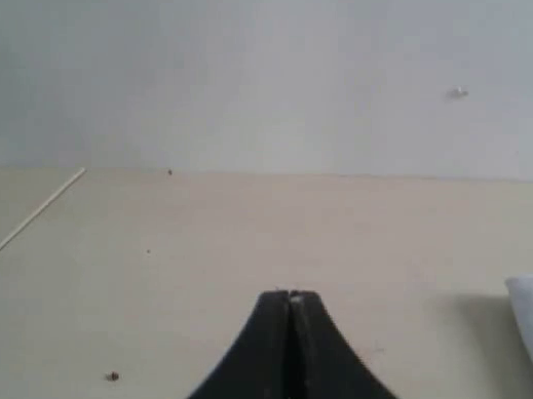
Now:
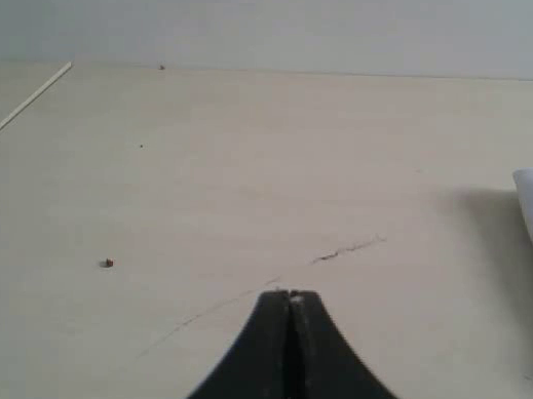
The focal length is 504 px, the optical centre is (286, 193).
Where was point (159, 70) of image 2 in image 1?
[167, 174]
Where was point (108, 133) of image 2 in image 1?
[117, 239]
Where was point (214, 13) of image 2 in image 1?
[219, 124]
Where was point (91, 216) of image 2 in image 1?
[98, 326]
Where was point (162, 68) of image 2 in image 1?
[170, 172]
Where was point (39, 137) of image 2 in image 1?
[51, 244]
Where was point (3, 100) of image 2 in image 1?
[18, 206]
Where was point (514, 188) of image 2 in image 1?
[507, 295]
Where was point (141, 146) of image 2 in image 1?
[148, 251]
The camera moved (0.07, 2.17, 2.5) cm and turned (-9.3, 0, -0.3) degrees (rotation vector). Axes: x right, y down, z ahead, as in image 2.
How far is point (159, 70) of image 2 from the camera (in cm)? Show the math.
Same point in image 1: (167, 174)
Lens distortion: small
Corrected for the turn = (167, 174) rotated by (9.3, 0, 0.3) degrees = (165, 90)
Parallax in y = 90 - 70 = 20 px
Pixels from centre = 90 - 193 = -103 px
Depth = (focal length * move down - pixels from centre * move ahead) / parallax = (504 * 2.17 - (-103) * 2.5) / 20 = (1093.68 - (-257.5)) / 20 = 1351.18 / 20 = 67.6 cm
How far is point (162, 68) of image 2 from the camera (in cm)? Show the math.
Same point in image 1: (170, 172)
Lens distortion: small
Corrected for the turn = (170, 172) rotated by (9.3, 0, 0.3) degrees = (168, 88)
Parallax in y = 88 - 68 = 20 px
Pixels from centre = 88 - 193 = -105 px
Depth = (focal length * move down - pixels from centre * move ahead) / parallax = (504 * 2.17 - (-105) * 2.5) / 20 = (1093.68 - (-262.5)) / 20 = 1356.18 / 20 = 67.8 cm
